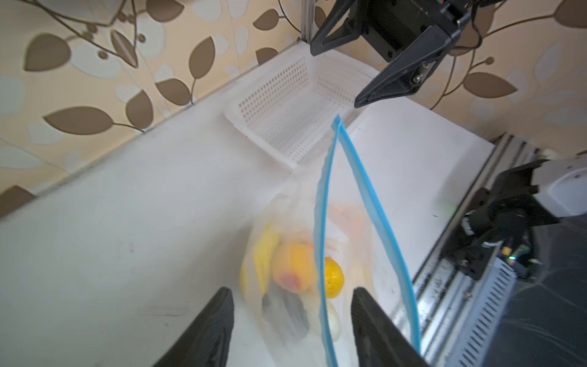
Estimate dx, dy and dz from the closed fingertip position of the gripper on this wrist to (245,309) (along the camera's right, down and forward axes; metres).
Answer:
(-0.084, 0.159, 0.270)

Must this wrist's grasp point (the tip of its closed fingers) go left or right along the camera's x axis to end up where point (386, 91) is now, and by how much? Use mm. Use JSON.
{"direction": "right", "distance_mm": 98}

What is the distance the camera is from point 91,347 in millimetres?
342

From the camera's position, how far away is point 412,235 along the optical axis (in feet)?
1.386

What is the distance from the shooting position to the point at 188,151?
54.1cm

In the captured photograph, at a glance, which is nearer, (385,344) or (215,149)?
(385,344)

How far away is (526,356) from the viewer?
0.324m

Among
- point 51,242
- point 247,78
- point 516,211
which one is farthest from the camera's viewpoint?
point 247,78

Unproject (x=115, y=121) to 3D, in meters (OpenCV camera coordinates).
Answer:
(-0.469, -0.154, 0.538)

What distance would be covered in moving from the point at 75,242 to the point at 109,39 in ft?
1.356

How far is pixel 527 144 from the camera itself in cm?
52.8

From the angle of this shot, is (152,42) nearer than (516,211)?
No

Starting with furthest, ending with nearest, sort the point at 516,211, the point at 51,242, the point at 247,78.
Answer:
the point at 247,78, the point at 51,242, the point at 516,211

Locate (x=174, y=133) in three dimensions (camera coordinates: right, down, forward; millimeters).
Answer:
(-334, -132, 575)

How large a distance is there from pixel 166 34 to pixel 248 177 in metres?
0.398

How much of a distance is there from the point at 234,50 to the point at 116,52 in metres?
0.315

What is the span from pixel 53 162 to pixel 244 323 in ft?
1.923

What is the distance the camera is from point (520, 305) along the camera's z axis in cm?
35.7

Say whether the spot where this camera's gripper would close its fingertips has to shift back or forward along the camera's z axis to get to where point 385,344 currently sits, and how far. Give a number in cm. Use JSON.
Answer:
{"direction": "back", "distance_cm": 3.1}

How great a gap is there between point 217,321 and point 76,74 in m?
0.630

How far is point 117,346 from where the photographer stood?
0.343 metres

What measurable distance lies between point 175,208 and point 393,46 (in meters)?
0.484

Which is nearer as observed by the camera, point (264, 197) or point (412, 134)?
point (264, 197)

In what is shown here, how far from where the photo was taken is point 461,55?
526 millimetres

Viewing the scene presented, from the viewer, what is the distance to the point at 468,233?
1.308 ft

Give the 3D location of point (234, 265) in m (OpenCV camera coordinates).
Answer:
(-0.115, 0.151, 0.401)

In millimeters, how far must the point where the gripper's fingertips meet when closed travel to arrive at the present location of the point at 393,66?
195
